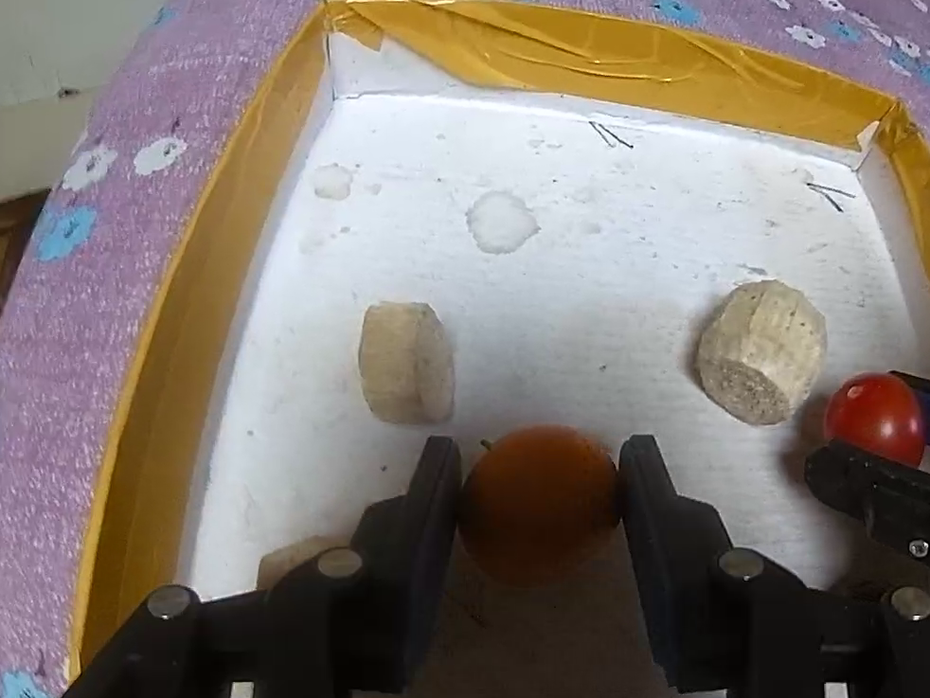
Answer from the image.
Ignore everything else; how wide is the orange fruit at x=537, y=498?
I'd put it at 1.3 inches.
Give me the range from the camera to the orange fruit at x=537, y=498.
Estimated at 4.0 inches.
